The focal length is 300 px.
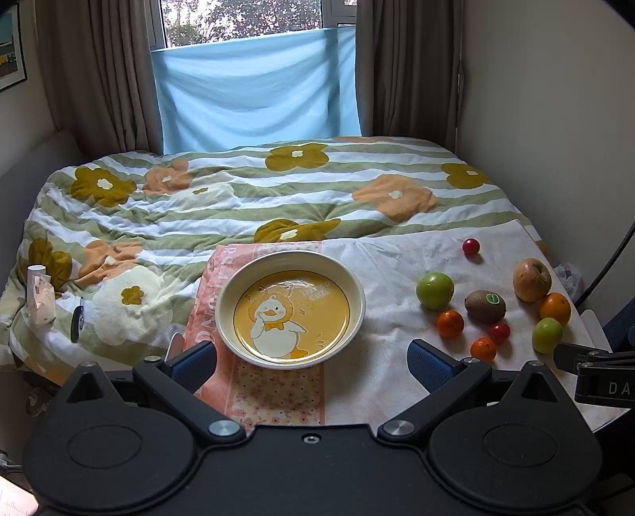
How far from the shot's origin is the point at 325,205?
0.939 m

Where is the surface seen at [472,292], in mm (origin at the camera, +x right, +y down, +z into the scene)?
(237, 25, 390)

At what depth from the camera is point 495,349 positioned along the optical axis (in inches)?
12.70

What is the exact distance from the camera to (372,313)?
401mm

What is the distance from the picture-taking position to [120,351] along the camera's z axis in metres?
0.606

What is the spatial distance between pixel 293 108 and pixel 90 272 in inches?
50.93

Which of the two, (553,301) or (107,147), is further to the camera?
(107,147)

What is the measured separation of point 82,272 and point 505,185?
169.3 cm

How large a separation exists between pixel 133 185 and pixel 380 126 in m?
1.305

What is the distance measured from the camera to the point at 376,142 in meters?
1.236

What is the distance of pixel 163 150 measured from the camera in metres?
1.482

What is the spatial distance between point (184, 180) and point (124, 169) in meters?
0.399

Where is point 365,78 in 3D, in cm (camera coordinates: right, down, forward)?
(27.6, -100.0, 124.2)

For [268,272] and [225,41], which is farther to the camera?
[225,41]

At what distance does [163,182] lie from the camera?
1.123m

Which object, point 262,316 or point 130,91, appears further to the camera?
point 130,91

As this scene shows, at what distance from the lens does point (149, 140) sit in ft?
4.444

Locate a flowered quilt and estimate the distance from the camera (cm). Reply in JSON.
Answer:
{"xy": [258, 198], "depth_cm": 99.3}
